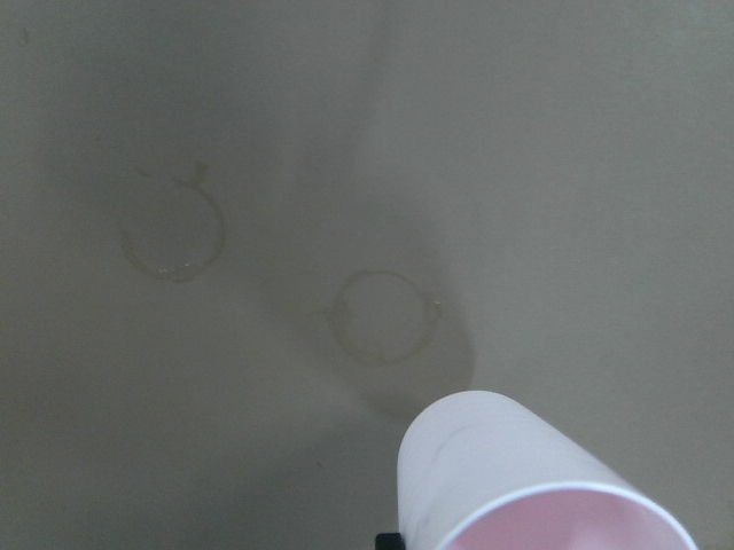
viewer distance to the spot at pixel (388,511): 26 cm
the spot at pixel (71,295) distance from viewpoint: 25 cm
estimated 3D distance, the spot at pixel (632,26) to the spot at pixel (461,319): 15 cm
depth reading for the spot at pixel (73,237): 24 cm
